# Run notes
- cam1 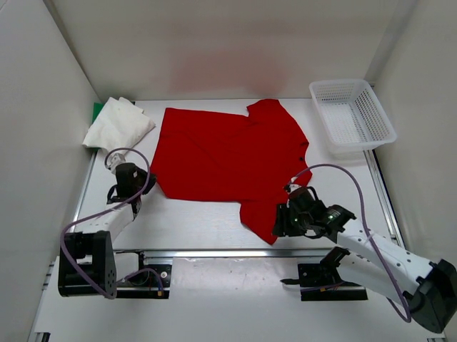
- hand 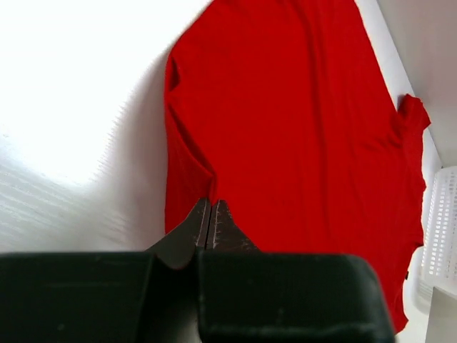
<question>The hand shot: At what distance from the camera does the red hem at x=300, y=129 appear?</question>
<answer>31.9 centimetres</answer>
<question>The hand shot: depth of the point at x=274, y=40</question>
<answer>28.9 centimetres</answer>
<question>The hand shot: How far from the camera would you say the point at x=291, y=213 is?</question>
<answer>31.1 centimetres</answer>
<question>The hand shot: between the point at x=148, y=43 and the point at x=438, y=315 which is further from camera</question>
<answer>the point at x=438, y=315</answer>
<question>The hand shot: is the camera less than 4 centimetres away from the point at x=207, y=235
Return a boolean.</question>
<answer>false</answer>
